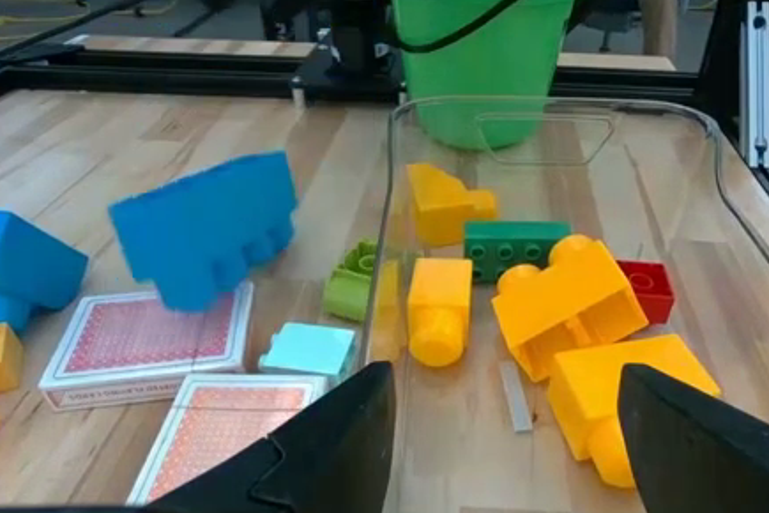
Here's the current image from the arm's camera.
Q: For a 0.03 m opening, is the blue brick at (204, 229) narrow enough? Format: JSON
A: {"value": false}
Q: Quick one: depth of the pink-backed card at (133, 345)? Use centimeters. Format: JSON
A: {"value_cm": 28.3}
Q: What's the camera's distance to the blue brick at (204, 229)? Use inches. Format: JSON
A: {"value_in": 11.4}
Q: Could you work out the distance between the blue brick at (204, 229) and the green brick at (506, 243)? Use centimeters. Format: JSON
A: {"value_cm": 16.2}
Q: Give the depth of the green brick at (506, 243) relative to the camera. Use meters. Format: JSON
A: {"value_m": 0.330}
